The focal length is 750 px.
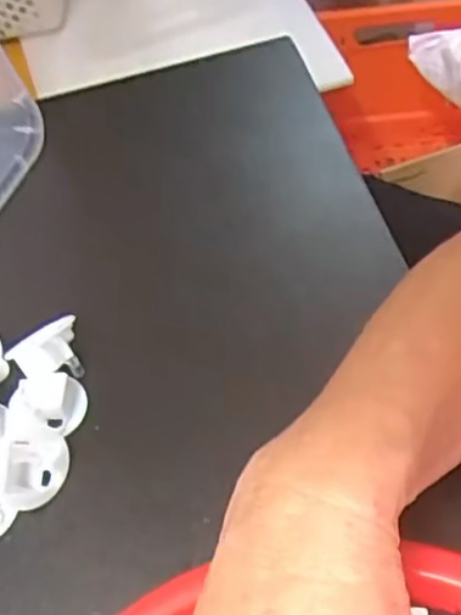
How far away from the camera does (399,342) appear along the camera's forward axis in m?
0.24

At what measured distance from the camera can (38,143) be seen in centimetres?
42.1

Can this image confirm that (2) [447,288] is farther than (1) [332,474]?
Yes

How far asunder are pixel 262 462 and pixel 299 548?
0.04m

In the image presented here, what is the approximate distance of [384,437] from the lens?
0.21 meters

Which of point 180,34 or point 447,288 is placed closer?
point 447,288

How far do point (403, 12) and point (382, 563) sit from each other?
1187mm

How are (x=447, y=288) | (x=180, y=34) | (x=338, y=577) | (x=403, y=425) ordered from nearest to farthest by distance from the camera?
(x=338, y=577) < (x=403, y=425) < (x=447, y=288) < (x=180, y=34)

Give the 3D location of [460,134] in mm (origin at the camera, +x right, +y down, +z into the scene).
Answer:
(453, -337, 1453)

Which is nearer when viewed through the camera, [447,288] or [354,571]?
[354,571]

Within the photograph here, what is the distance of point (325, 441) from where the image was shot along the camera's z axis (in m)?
0.21

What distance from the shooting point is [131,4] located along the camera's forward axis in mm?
918

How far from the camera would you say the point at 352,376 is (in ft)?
0.77

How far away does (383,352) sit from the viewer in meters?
0.24

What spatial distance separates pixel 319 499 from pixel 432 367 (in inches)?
2.63

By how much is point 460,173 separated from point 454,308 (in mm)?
640

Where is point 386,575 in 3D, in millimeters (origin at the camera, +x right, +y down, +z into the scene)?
(40, 69, 185)

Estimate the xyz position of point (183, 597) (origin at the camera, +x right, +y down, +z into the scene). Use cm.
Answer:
(-1.6, 10.0, 25.5)

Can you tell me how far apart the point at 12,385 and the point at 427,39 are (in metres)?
0.80

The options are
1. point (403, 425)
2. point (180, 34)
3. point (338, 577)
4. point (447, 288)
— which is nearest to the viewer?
point (338, 577)

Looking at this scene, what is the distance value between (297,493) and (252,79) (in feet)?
0.95

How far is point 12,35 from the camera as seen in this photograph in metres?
0.90

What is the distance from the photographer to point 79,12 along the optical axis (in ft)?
3.08
